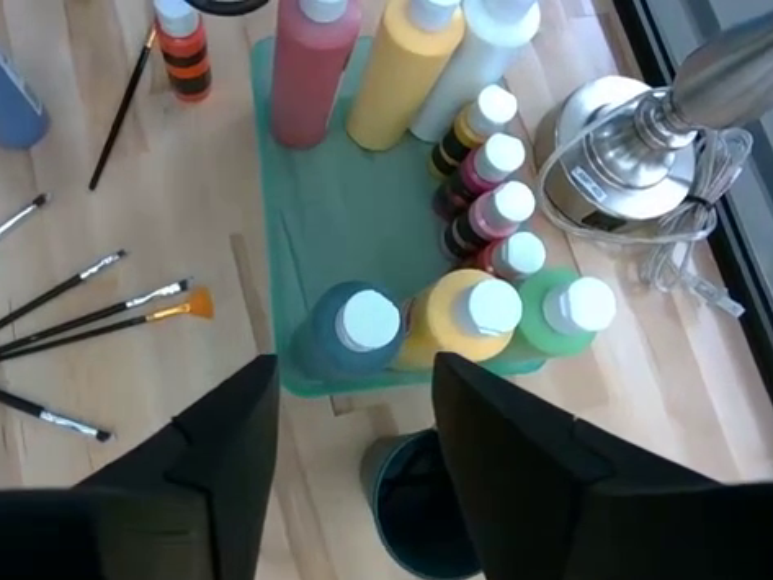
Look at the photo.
<question>How much should the claw move across and up or down to aim at the dark cup at (427, 500)?</question>
<answer>right by 65 millimetres, then down by 212 millimetres</answer>
<question>how far ahead along the gripper direction is the dark cup at (427, 500)</question>
<answer>197 millimetres</answer>
